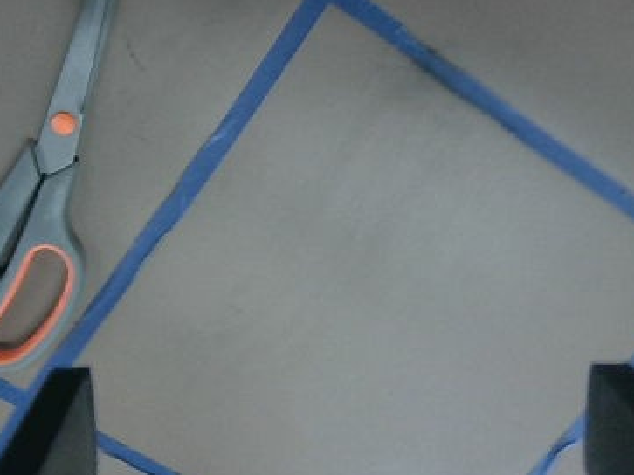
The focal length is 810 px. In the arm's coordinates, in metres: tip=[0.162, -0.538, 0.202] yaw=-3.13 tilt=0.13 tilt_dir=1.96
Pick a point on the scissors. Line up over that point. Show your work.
Scissors: at (20, 238)
Where the gripper would land: (276, 178)
Error right in the picture ≈ -0.110 m
Error up in the picture ≈ -0.020 m
Picture right, in the arm's axes = (cos(yaw), sin(yaw)) = (cos(-3.13), sin(-3.13)) = (-1.000, -0.012)
Picture up, in the arm's axes = (-sin(yaw), cos(yaw)) = (0.012, -1.000)
Move = error right × picture right + error up × picture up = -0.110 × (-1.000, -0.012) + (-0.020) × (0.012, -1.000) = (0.110, 0.021) m
Target = tip + move = (0.162, -0.538) + (0.110, 0.021) = (0.272, -0.517) m
Length of the move = √(0.110² + 0.021²) = 0.112 m
Already lined up (within 0.02 m)? 0.112 ≥ 0.02, so no
